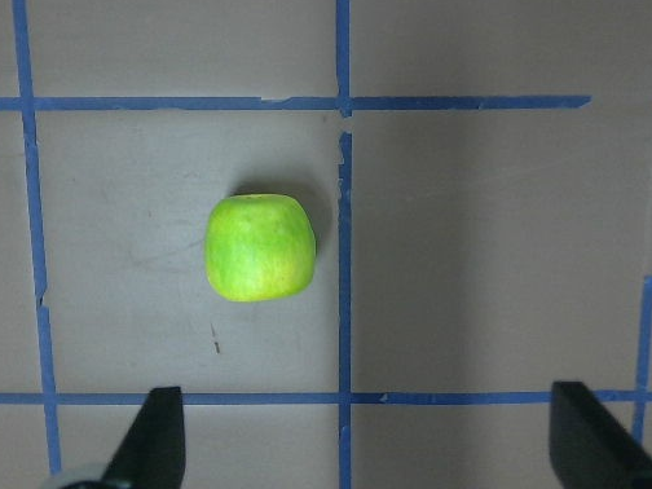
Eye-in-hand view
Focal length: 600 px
You're trying to reach the apple at <259, 243>. Move left or right?
Answer: left
What's the approach-axis offset to the apple at <259, 243> from the fingertips, in millimetres? Don't use digits.
Answer: two hundred forty-two millimetres
